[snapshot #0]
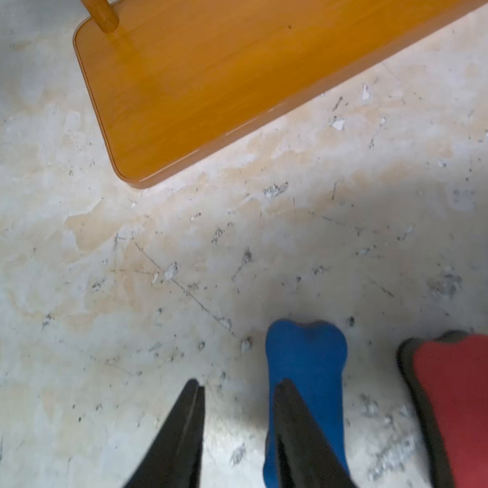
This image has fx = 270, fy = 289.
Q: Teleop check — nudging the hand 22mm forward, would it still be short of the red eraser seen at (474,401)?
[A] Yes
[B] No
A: [B]
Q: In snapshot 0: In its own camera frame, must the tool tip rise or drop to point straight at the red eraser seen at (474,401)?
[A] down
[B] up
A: [A]
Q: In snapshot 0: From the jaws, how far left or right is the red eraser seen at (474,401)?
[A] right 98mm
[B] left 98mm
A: [A]
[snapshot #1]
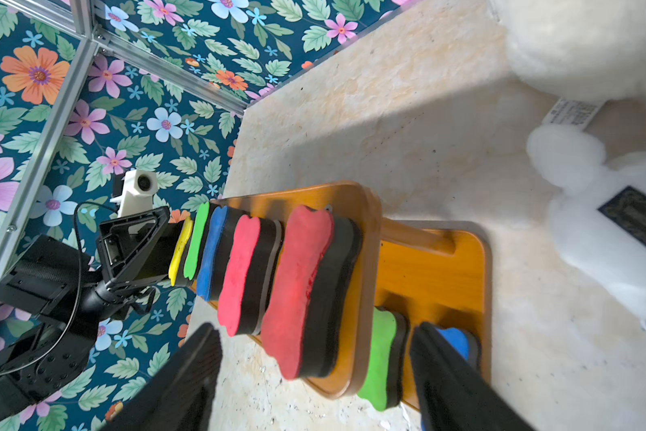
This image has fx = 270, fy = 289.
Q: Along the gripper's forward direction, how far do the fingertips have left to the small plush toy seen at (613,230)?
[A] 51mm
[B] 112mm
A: [A]
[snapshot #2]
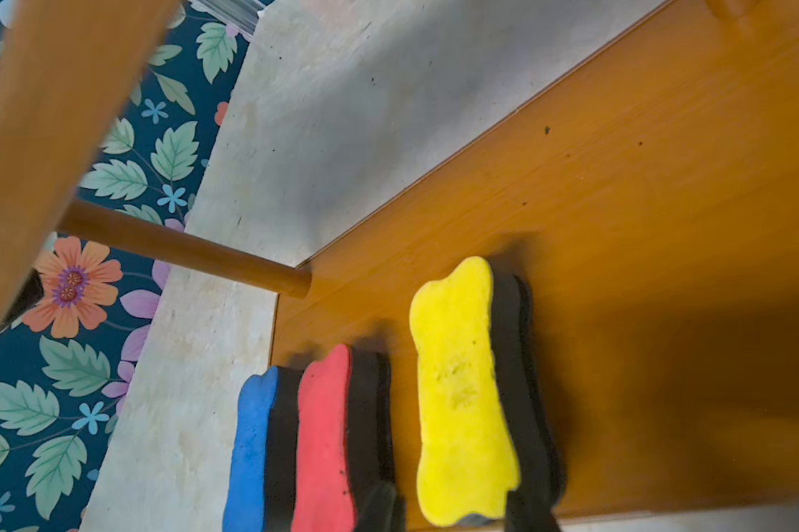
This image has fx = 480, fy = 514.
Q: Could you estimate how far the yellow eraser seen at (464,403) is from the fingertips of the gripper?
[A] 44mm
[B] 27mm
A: [A]
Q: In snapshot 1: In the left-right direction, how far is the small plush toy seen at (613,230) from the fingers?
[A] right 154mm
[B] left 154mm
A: [A]
